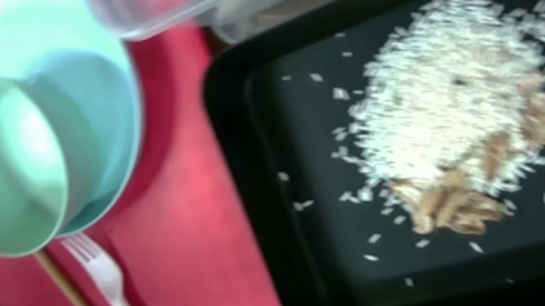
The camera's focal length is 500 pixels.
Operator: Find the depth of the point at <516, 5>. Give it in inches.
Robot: approximately 9.7 in
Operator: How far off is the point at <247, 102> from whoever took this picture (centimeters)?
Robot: approximately 30.6 cm
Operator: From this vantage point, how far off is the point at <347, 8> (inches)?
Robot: approximately 10.0 in
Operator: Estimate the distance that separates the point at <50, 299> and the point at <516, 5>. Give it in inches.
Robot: approximately 15.1 in
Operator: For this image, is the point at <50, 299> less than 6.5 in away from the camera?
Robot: no
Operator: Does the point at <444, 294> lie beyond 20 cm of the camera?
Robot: yes
